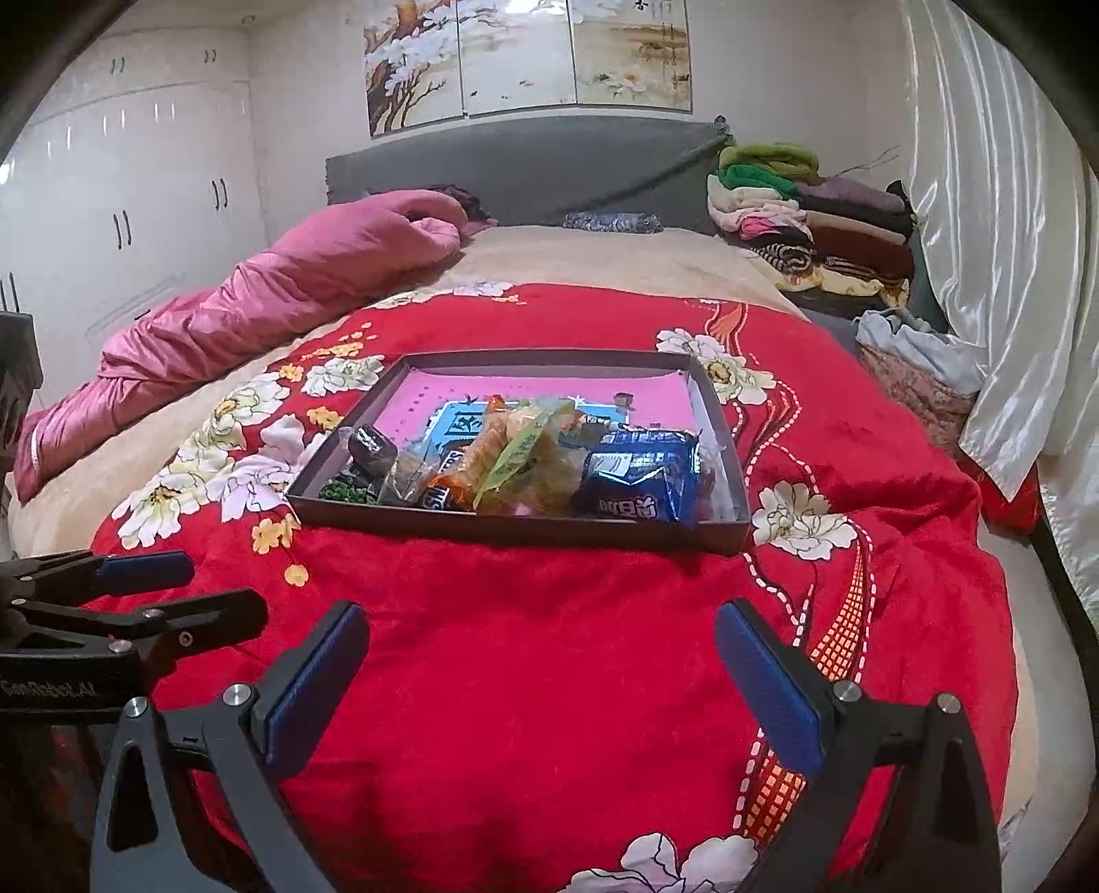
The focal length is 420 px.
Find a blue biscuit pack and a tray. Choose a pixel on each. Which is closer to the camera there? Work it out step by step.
Blue biscuit pack: pixel (639, 475), depth ≈ 21.6 cm
Tray: pixel (604, 370), depth ≈ 40.2 cm
Compare the depths: 21.6 < 40.2
Answer: blue biscuit pack
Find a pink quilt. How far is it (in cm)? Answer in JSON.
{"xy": [341, 255], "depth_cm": 69.0}
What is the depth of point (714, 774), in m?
0.141
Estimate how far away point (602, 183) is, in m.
1.648
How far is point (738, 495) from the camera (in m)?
0.240
